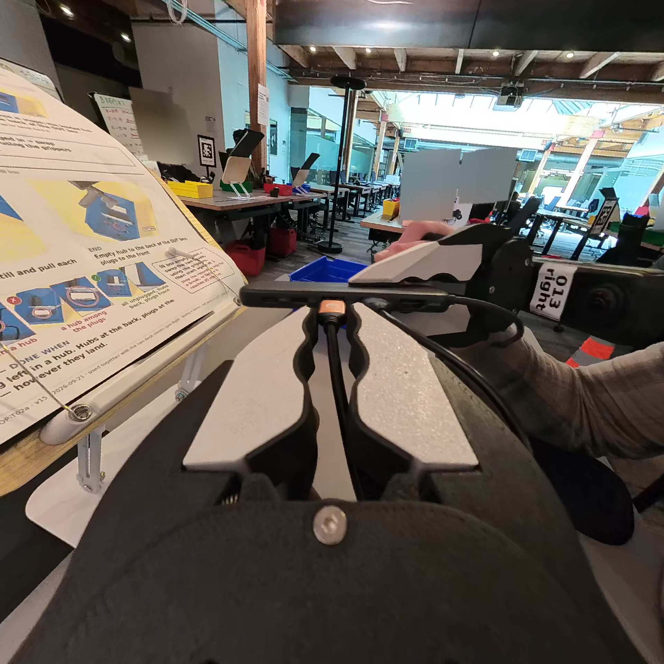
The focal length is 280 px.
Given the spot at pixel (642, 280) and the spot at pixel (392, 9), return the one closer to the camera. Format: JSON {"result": "spot at pixel (642, 280)"}
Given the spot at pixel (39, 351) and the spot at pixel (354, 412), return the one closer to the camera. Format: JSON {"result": "spot at pixel (354, 412)"}
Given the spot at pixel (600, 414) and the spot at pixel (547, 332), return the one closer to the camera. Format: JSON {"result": "spot at pixel (600, 414)"}
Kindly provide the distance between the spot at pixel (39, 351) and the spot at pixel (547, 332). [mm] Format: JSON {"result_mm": 3099}
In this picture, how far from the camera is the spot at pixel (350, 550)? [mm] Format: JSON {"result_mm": 46}
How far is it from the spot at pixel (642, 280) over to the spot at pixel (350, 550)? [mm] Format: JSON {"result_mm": 210}
